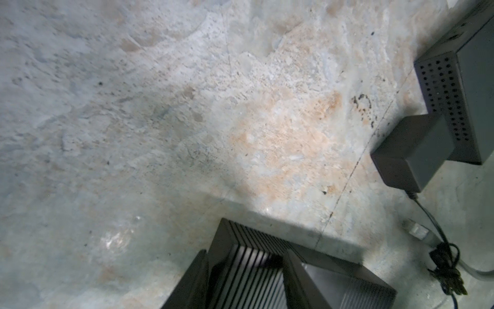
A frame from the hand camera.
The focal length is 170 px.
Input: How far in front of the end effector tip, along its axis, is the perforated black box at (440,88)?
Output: 91mm
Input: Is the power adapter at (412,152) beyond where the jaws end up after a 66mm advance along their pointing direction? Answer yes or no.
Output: no
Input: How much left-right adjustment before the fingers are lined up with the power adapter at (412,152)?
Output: right 121mm
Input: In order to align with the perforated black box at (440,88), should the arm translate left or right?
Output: right
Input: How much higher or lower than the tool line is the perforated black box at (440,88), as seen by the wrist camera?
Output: up 72mm
